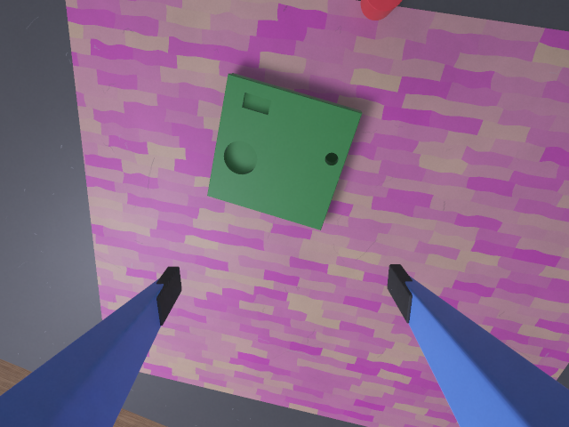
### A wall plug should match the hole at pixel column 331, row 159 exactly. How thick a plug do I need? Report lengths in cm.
1 centimeter

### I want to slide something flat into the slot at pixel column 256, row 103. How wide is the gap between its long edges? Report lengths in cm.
1 centimeter

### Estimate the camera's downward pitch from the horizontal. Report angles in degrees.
64°

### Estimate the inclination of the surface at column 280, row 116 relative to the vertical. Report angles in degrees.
90°

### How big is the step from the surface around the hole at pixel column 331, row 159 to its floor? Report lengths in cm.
1 centimeter

